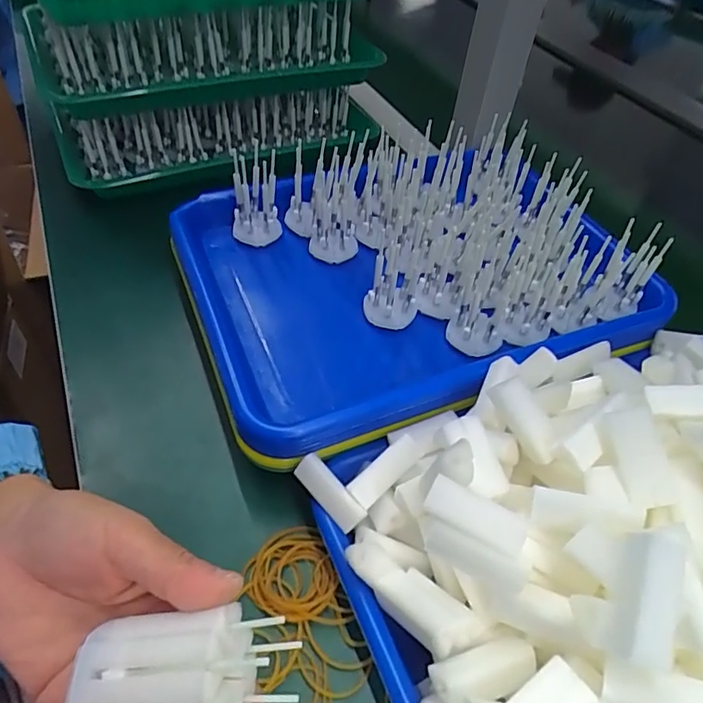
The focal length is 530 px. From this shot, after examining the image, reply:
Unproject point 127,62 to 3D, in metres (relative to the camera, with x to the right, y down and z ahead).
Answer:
(-0.205, -0.265, 0.482)

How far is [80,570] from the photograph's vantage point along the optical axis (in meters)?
0.212

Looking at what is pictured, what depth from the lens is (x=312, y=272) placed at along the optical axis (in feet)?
1.381

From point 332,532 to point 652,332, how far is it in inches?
10.89

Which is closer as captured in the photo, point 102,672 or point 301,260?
point 102,672

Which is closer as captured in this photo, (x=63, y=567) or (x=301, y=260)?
(x=63, y=567)

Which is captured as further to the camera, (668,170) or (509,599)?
(668,170)

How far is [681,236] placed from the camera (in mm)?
1111

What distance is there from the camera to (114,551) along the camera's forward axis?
208 mm

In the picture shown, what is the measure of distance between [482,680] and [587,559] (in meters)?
0.068

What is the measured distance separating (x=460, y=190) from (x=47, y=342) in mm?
601

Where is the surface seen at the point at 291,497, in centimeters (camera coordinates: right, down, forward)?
(-3.6, 8.7, 31.5)

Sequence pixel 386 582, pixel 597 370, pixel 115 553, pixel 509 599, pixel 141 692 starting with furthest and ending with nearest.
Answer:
pixel 597 370 → pixel 386 582 → pixel 509 599 → pixel 115 553 → pixel 141 692

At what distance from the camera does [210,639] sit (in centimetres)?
17.8

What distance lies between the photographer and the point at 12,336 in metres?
0.715

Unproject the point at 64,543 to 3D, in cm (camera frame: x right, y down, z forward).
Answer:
(-11.6, 7.7, 21.2)

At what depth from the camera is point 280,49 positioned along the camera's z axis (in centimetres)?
56.2

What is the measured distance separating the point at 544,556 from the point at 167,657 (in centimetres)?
16.4

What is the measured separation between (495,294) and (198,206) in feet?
0.813

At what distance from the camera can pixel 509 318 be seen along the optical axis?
375mm

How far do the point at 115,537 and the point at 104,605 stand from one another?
0.110 feet

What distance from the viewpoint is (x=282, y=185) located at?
455 mm

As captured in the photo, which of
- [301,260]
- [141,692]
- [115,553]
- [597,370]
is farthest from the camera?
[301,260]
